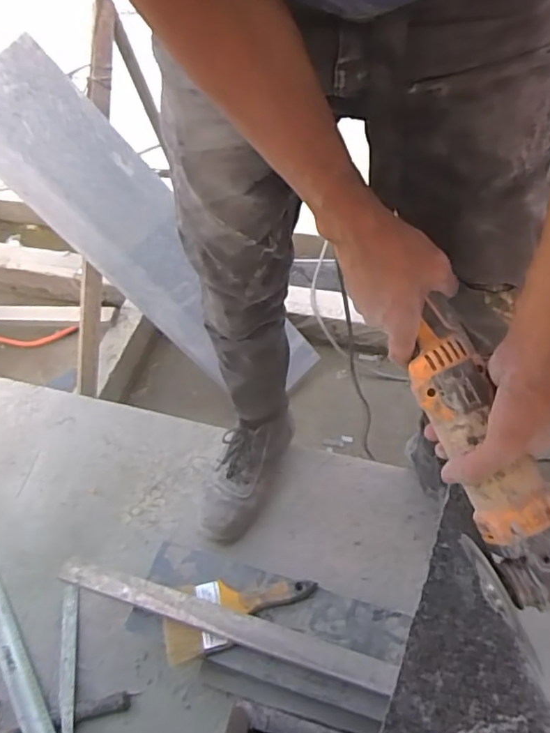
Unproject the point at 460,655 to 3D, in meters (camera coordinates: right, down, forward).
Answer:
(0.163, 0.254, 0.482)

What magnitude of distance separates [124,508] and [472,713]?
0.774 m

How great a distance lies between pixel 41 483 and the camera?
1123 mm

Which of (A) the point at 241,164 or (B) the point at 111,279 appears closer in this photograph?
(A) the point at 241,164

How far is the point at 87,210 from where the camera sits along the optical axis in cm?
164.3

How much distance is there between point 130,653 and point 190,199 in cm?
76.1

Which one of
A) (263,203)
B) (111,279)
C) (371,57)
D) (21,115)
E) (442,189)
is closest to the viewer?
(371,57)

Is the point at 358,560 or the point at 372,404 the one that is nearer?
the point at 358,560

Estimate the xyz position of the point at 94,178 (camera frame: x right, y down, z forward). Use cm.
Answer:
(-53.3, -55.4, 163.4)

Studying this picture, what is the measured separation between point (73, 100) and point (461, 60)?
4.640 feet

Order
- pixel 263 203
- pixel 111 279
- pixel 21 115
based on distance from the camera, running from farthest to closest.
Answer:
pixel 111 279 → pixel 21 115 → pixel 263 203

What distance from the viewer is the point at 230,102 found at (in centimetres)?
38.2

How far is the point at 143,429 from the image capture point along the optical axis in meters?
1.166

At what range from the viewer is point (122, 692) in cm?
89.3

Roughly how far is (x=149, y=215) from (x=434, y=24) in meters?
1.432

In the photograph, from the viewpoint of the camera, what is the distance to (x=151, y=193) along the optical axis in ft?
5.666

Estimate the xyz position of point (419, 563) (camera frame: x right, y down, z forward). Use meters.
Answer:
(0.252, 0.343, 0.955)

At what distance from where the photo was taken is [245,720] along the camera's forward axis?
1.650 ft

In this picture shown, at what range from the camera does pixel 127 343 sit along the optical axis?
6.980 ft

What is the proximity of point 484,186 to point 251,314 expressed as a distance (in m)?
0.304

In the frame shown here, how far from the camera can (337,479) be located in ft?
3.483

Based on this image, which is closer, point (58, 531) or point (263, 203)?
point (263, 203)

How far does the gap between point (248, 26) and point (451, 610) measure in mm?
498
